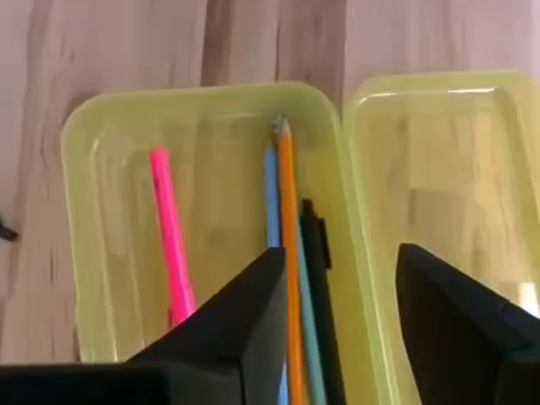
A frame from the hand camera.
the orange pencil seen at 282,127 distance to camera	27 centimetres
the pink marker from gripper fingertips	16 centimetres
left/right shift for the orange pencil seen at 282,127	2 centimetres to the left
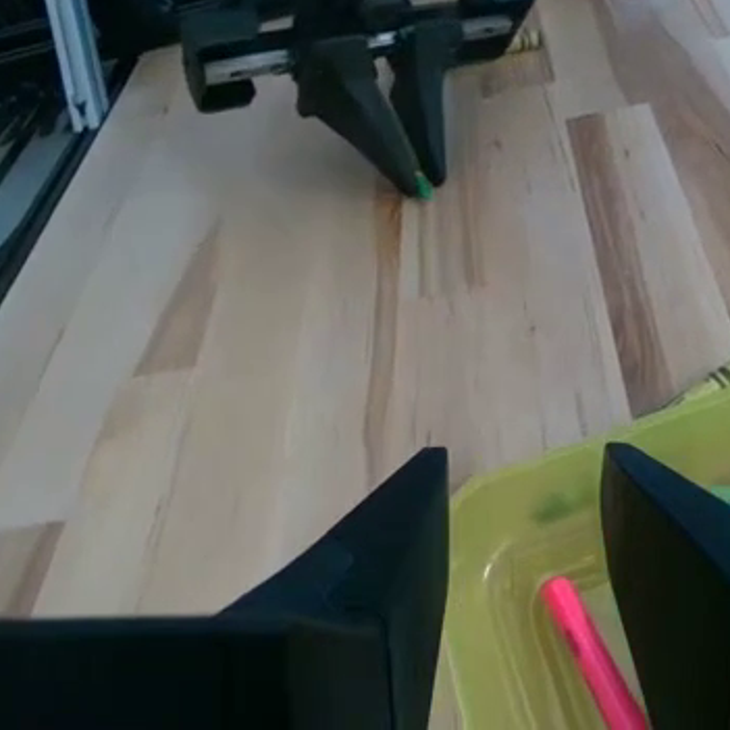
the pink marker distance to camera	17 centimetres
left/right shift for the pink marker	3 centimetres to the right
